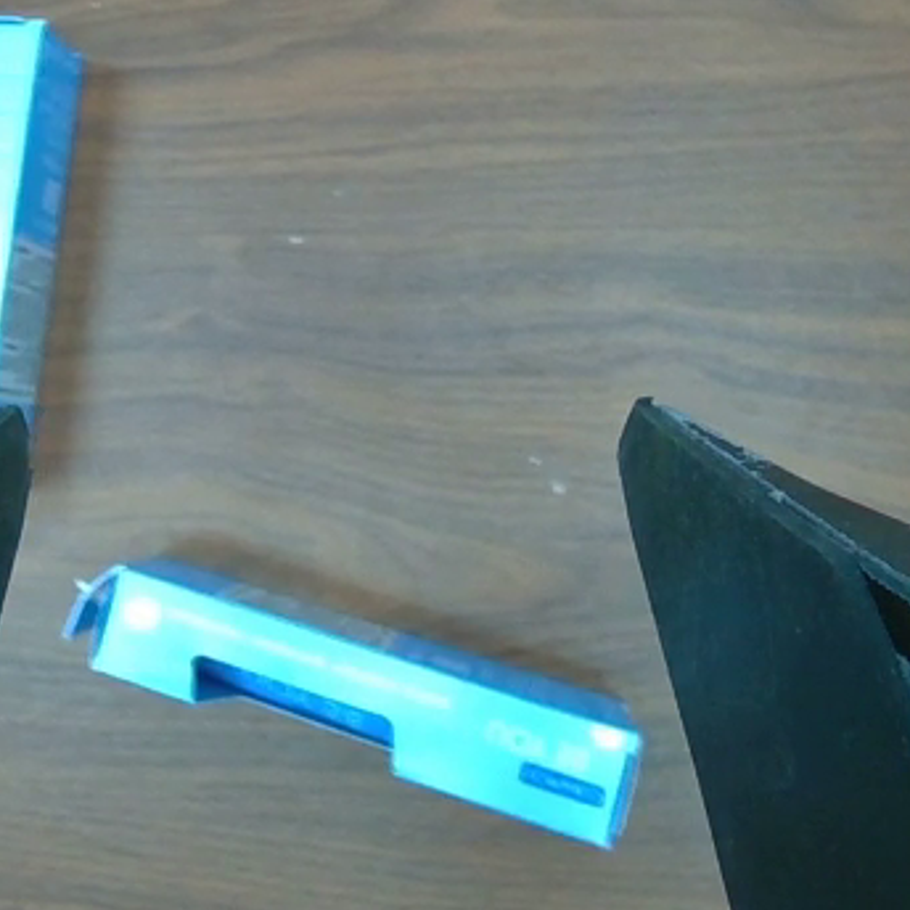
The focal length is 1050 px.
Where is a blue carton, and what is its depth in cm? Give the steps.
Pixel: (540, 749)
Opposite edges: (79, 597), (634, 782)
Size in pixels = √((634 − 79)² + (782 − 597)²) = 585 px
Actual size ≈ 17.0 cm
Distance = focal length × actual size ÷ size in pixels = 1050 × 17.0 ÷ 585 = 30.5 cm
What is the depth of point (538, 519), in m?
0.34
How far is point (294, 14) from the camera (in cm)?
37.2
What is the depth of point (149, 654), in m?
0.31
